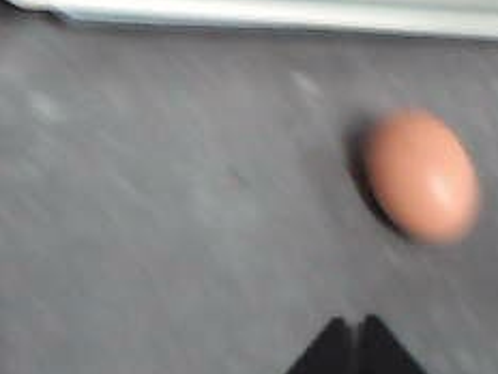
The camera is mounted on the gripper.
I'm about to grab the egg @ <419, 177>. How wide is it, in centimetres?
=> Somewhere near 4.5 cm.
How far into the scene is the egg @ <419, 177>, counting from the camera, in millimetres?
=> 411 mm or so.
